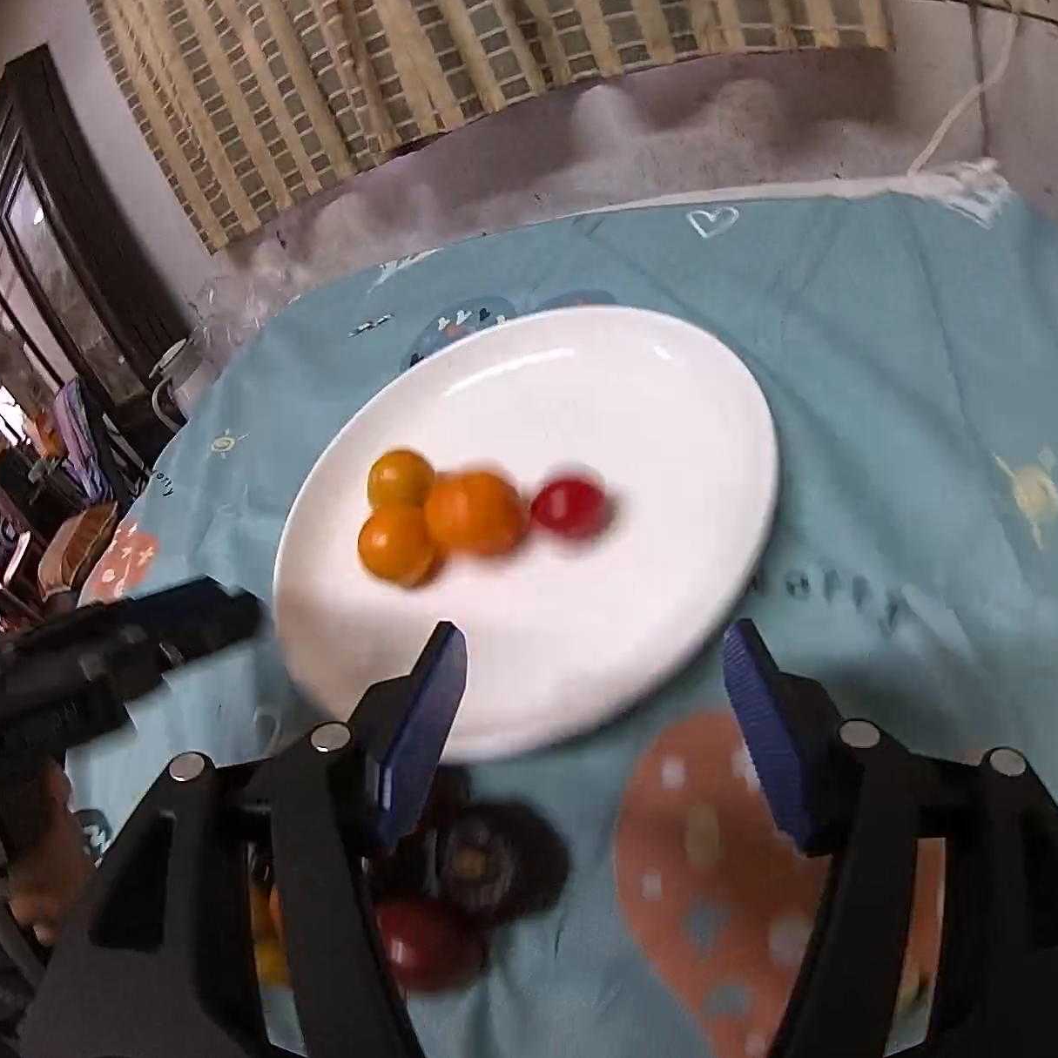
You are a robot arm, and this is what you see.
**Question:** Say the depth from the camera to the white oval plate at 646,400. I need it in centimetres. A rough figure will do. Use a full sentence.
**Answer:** The white oval plate at 646,400 sits 27 centimetres from the camera.

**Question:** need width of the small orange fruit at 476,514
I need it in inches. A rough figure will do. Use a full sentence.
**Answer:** A gripper closing on the small orange fruit at 476,514 needs an opening of about 2 inches.

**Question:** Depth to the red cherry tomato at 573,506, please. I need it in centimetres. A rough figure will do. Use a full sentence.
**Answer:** Relative to the camera, the red cherry tomato at 573,506 sits at a depth of 22 centimetres.

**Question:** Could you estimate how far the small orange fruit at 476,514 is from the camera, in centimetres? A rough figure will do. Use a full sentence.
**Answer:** The small orange fruit at 476,514 is at a depth of 22 centimetres.

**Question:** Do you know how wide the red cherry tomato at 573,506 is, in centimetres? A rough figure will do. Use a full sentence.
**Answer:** Edge to edge, the red cherry tomato at 573,506 spans 3 centimetres.

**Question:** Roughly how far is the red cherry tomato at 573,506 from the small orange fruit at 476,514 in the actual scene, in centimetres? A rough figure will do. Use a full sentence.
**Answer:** The distance of the red cherry tomato at 573,506 from the small orange fruit at 476,514 is about 4 centimetres.

